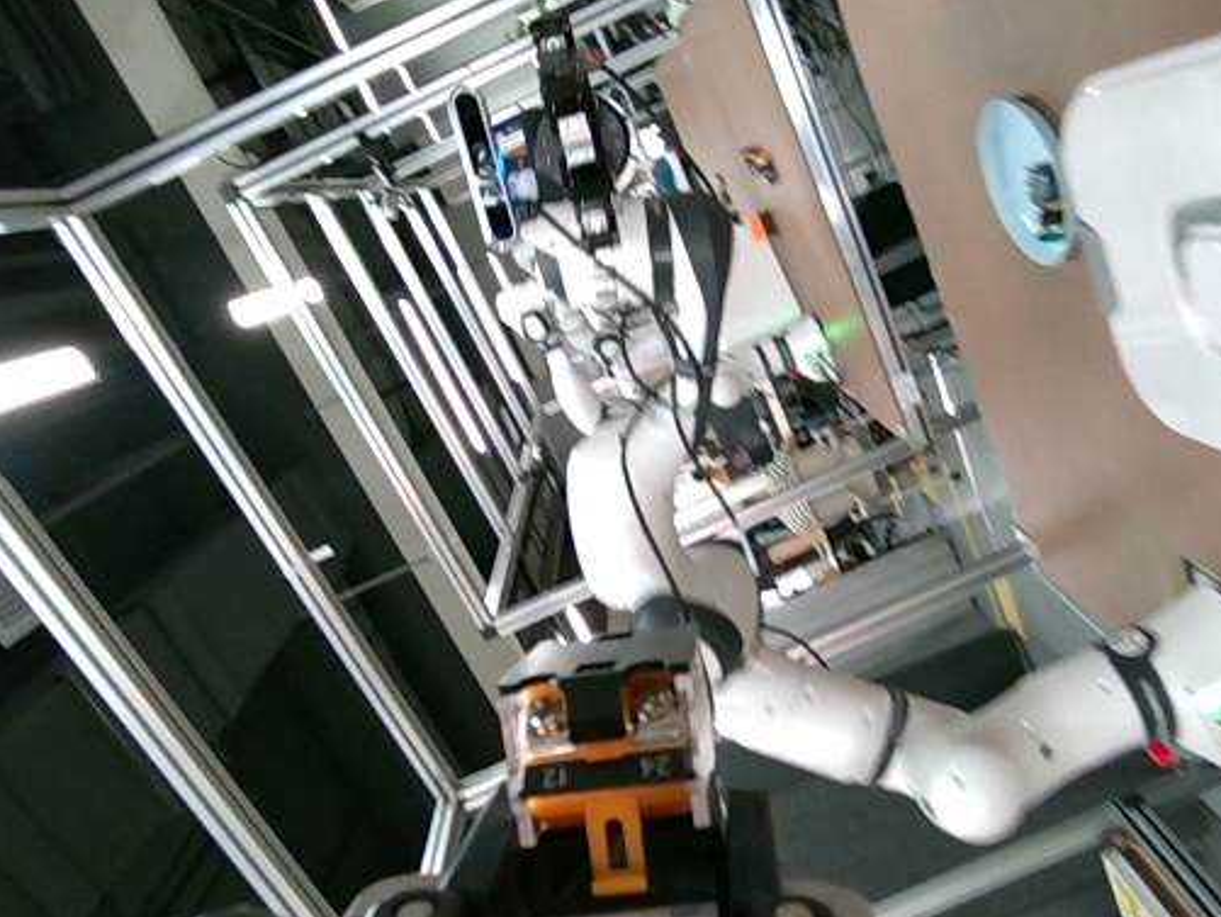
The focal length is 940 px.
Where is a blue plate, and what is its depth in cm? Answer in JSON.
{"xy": [1020, 144], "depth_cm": 98.1}
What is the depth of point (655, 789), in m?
0.14
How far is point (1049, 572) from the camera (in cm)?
165.4
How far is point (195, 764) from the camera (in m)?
1.07
